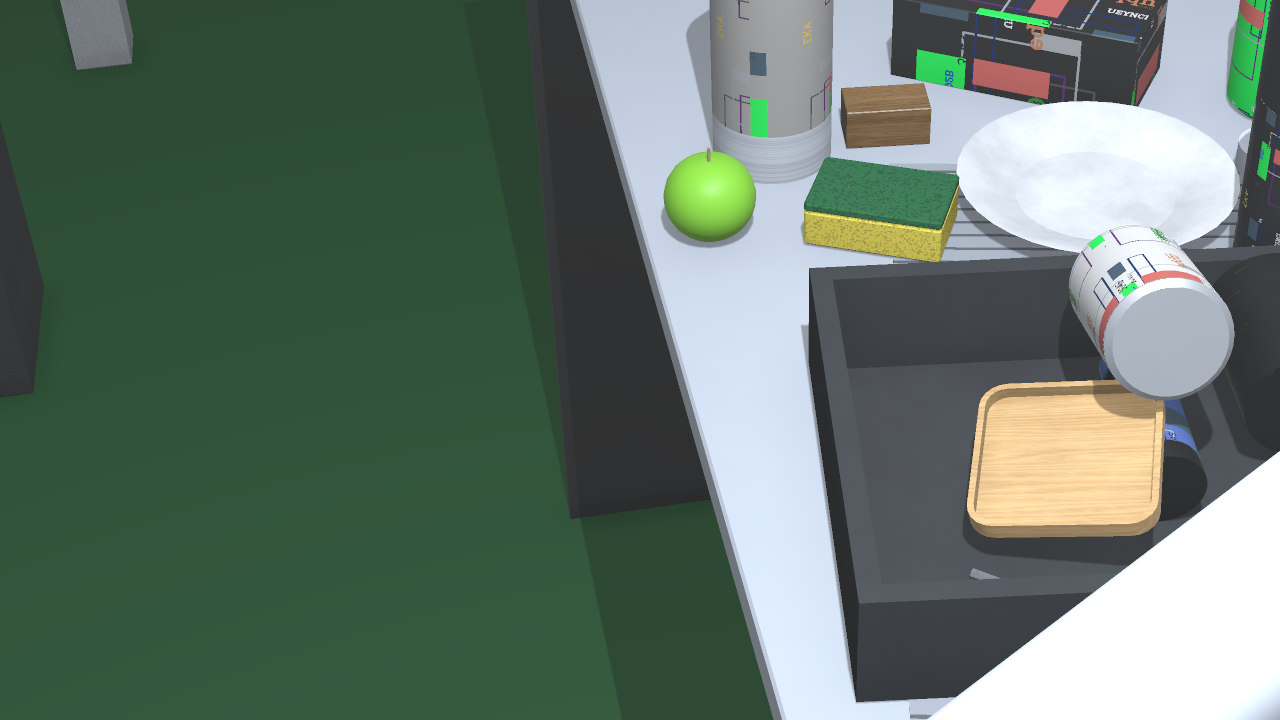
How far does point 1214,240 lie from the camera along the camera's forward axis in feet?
4.881

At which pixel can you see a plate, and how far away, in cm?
[1096,174], 155.1 cm

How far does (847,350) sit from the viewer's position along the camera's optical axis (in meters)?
1.379

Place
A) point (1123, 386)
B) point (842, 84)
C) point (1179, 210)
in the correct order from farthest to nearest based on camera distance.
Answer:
point (842, 84)
point (1179, 210)
point (1123, 386)

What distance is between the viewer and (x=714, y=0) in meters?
1.506

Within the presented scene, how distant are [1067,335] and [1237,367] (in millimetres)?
127

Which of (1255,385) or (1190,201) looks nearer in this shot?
(1255,385)

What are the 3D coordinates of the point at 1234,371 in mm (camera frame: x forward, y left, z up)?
(1287, -357, -7)

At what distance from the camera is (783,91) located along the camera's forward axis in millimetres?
1521

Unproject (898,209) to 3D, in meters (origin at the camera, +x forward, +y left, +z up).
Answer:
(1.473, -0.178, 0.103)

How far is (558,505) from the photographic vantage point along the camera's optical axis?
8.880 feet

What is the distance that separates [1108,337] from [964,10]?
0.479 m

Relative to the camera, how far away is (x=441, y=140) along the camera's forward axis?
3.396 m

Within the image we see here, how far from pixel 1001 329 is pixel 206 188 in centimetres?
215.7

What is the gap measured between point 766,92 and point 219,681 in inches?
49.71

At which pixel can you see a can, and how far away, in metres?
(1150,313), 1.205 metres

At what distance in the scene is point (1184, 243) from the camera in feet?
4.877

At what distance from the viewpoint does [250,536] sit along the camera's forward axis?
2685 millimetres

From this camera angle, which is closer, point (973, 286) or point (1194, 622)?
point (1194, 622)
